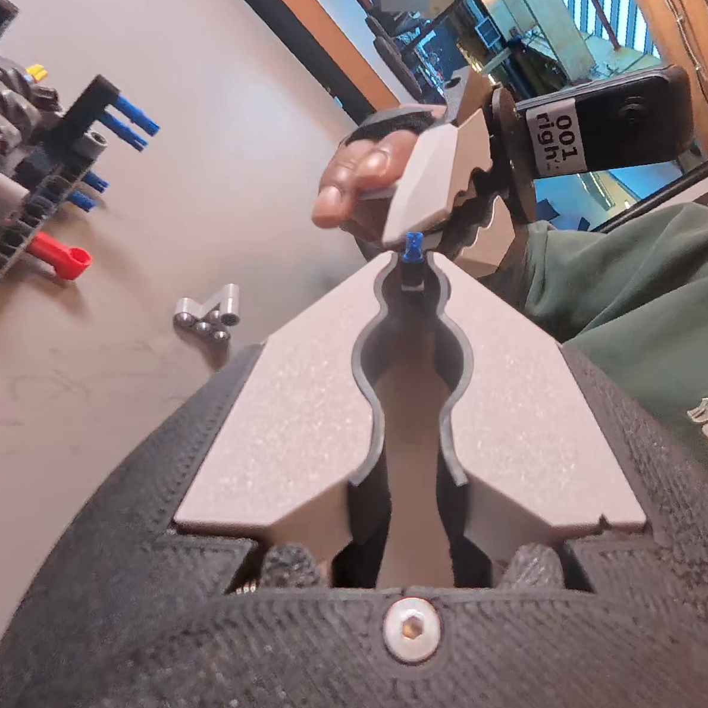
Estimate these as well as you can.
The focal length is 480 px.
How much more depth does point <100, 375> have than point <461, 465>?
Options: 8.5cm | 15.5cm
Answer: 8.5cm
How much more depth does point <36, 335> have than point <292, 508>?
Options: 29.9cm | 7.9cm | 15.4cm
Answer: 7.9cm
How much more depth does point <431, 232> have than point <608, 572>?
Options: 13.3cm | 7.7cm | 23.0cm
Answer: 13.3cm
